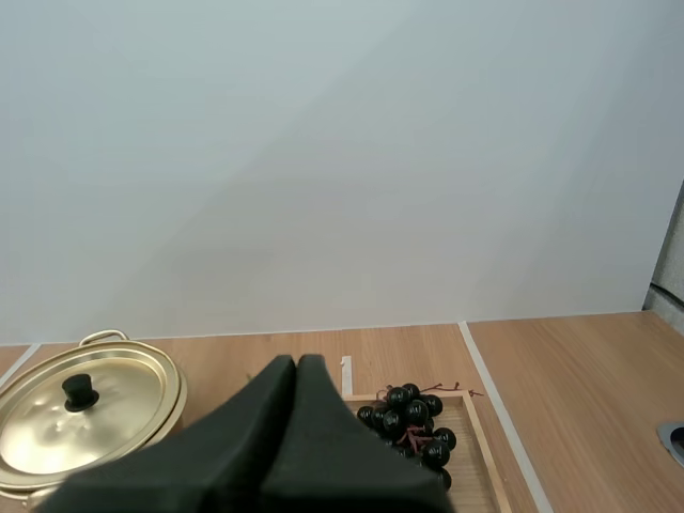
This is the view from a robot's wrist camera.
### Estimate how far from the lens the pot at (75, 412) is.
Approximately 0.368 m

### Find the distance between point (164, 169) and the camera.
Approximately 0.475 m

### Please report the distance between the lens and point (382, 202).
Approximately 0.497 m

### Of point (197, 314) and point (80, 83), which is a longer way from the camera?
Point (197, 314)

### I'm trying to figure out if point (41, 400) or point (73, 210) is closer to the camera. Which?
Point (41, 400)

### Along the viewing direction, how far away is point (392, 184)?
Approximately 0.487 m

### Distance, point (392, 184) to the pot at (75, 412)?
Approximately 0.391 m

